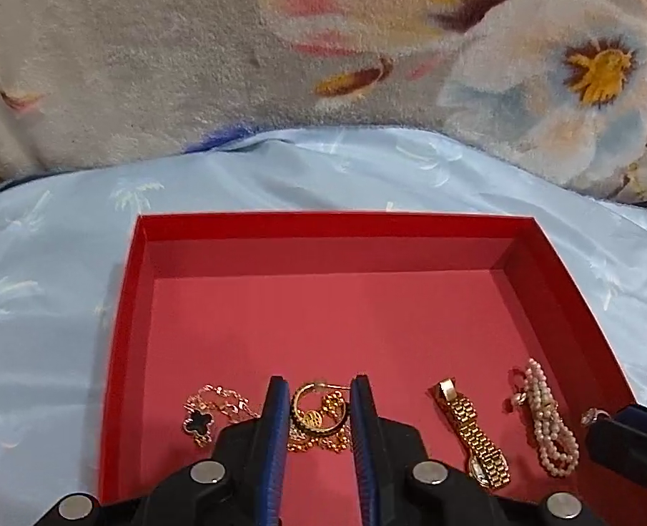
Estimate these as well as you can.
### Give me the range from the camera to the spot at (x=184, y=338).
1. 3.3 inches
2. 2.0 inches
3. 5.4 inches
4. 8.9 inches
4. 8.9 inches

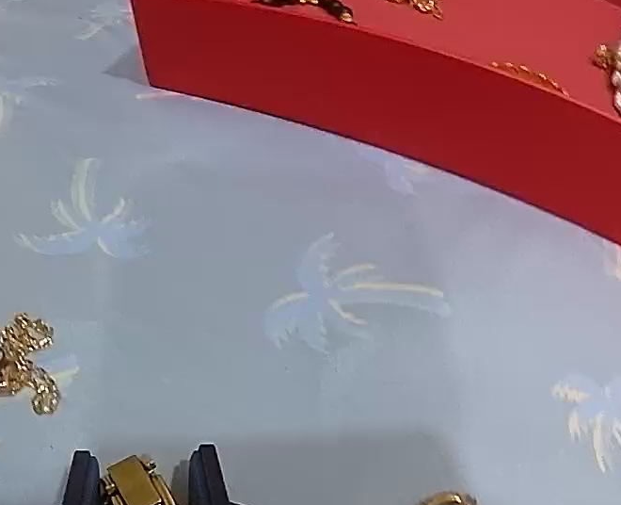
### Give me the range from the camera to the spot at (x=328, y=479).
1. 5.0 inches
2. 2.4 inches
1. 5.0 inches

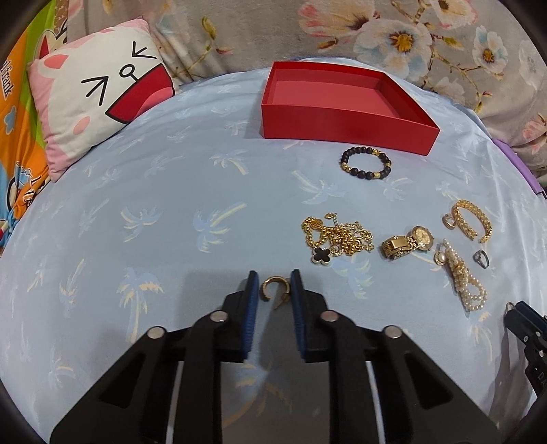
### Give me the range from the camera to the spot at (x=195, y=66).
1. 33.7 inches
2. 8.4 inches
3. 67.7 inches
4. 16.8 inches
4. 16.8 inches

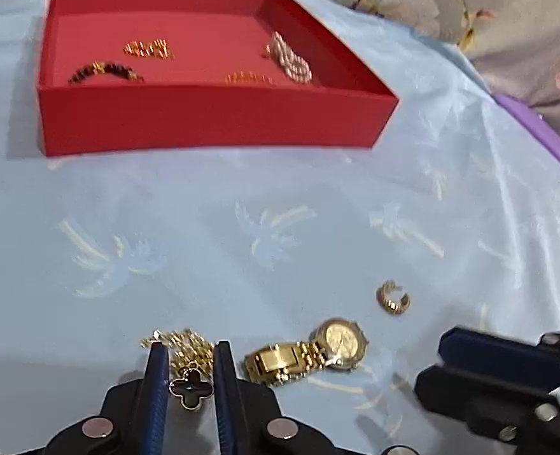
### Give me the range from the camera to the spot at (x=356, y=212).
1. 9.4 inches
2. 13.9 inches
1. 9.4 inches

